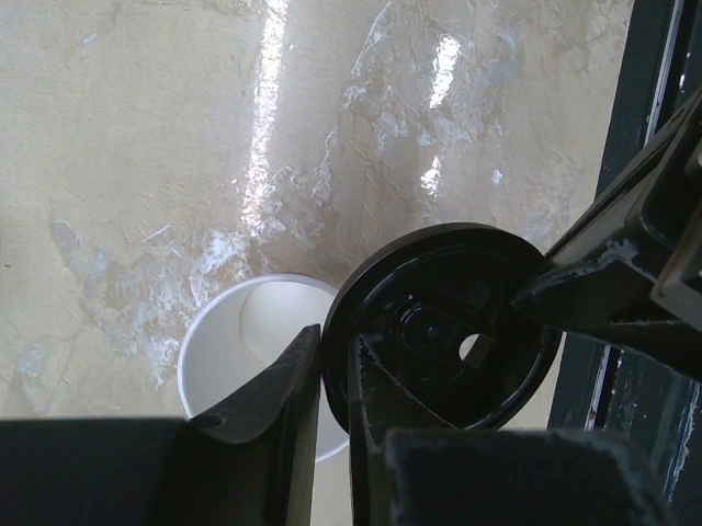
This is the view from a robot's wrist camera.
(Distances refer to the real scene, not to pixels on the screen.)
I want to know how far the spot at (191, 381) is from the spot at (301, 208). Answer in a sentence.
A string stretched from the spot at (191, 381) to the spot at (301, 208) would measure 12.2 cm.
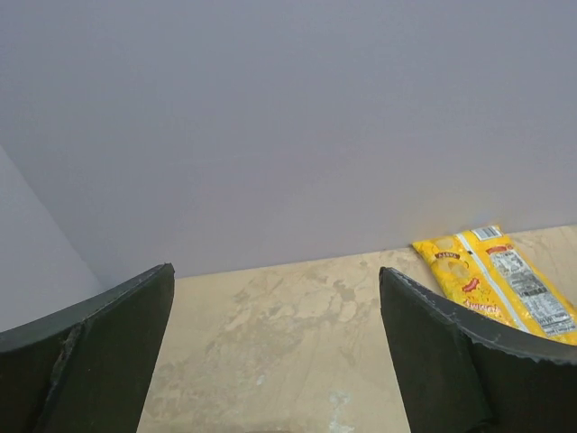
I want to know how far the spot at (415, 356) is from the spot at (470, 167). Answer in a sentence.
A string stretched from the spot at (415, 356) to the spot at (470, 167) would measure 52.3 cm.
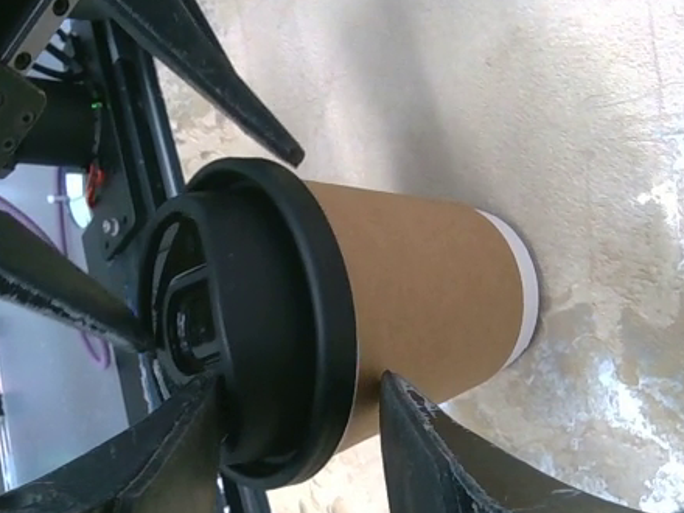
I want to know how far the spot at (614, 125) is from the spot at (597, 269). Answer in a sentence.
A string stretched from the spot at (614, 125) to the spot at (597, 269) would measure 4.3 cm.
